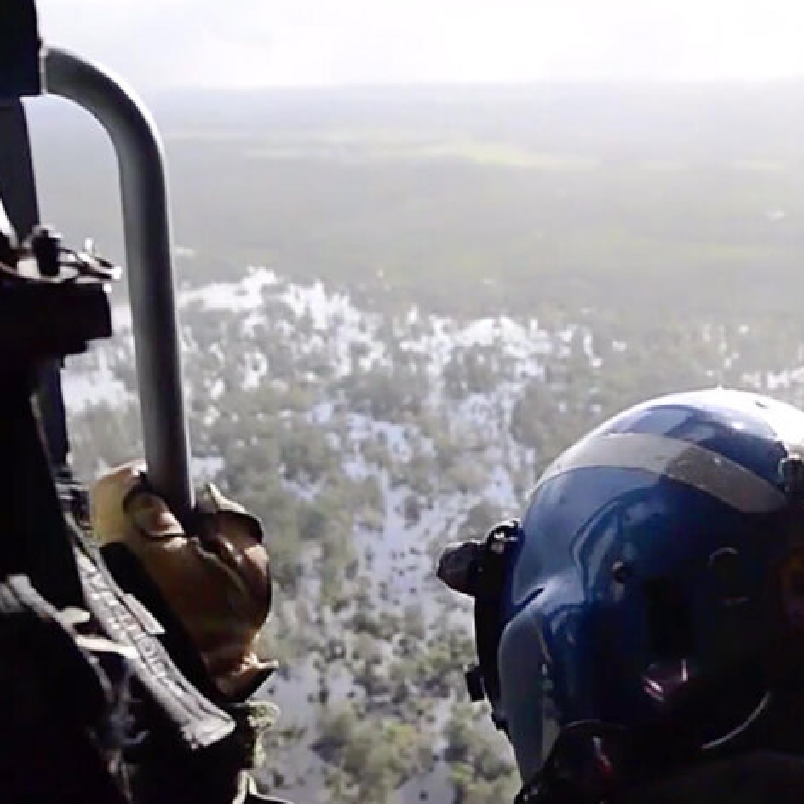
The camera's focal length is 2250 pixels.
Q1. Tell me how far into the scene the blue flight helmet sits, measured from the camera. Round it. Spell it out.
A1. four feet

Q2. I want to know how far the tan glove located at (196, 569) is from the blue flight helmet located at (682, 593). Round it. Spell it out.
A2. one foot

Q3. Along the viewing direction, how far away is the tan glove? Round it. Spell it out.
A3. four feet

